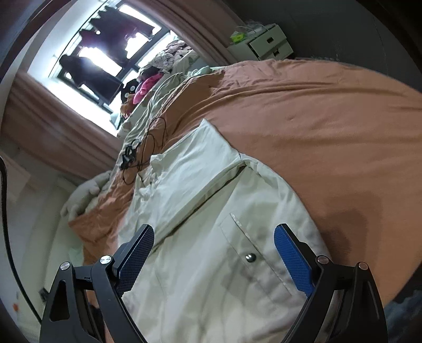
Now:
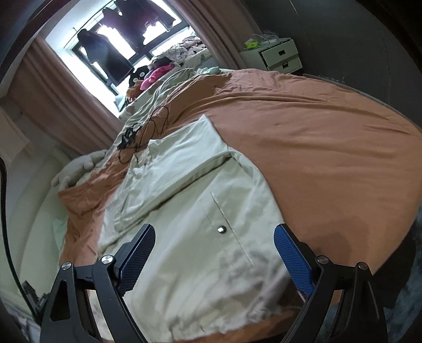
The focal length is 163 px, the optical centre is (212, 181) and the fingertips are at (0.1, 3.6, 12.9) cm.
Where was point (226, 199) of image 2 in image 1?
[249, 220]
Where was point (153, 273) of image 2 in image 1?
[179, 311]
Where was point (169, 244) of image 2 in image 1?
[193, 278]
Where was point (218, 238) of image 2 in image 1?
[247, 267]
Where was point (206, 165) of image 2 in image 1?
[218, 180]
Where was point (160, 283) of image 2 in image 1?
[189, 323]
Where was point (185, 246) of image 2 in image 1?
[211, 280]
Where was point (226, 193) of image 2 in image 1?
[249, 212]
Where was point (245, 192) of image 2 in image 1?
[271, 208]
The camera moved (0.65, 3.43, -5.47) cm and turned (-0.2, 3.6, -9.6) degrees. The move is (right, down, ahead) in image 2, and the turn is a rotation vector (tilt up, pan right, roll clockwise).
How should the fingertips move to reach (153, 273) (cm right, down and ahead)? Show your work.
In image 1: (179, 311)
Lens distortion: too large to triangulate
Depth ~ 26.2 cm
Right of the camera ~ -11.4 cm
Down from the camera ~ 17.6 cm
From the fingertips = (right, down, depth) - fingertips = (-11.4, 17.6, 26.2) - (0.1, 3.6, 12.9) = (-11.5, 14.0, 13.3) cm
Between the fingers? no
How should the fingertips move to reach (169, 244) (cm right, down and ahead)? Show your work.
In image 1: (193, 278)
Lens distortion: too large to triangulate
Depth ~ 29.4 cm
Right of the camera ~ -8.4 cm
Down from the camera ~ 12.4 cm
From the fingertips = (right, down, depth) - fingertips = (-8.4, 12.4, 29.4) - (0.1, 3.6, 12.9) = (-8.5, 8.8, 16.5) cm
Between the fingers? no
